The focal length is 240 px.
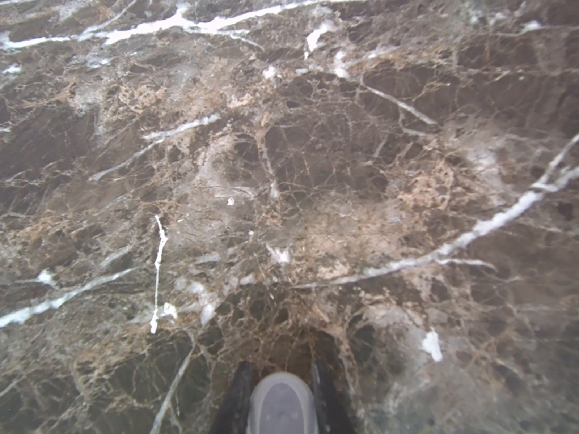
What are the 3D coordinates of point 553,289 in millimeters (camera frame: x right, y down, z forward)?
(119, 30, 115)

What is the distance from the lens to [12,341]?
0.374 feet

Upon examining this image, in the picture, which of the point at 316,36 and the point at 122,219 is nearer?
the point at 122,219

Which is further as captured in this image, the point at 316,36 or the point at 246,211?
the point at 316,36

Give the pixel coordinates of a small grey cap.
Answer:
(281, 405)

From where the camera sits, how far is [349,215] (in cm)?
12.6

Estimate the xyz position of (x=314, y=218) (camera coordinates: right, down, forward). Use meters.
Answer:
(0.012, 0.001, 0.126)

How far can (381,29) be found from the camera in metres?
0.16

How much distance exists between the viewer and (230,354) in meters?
0.11

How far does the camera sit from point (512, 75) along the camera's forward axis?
0.14 m

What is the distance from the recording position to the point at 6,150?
0.468 ft

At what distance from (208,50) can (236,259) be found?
0.426 ft

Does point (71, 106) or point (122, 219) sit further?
point (71, 106)

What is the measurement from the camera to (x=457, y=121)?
0.14 meters

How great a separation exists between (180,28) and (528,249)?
0.23 meters

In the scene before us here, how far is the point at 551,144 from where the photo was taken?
13.3 centimetres

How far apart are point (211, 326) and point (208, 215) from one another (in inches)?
2.02

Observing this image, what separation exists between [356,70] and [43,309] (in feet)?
0.69
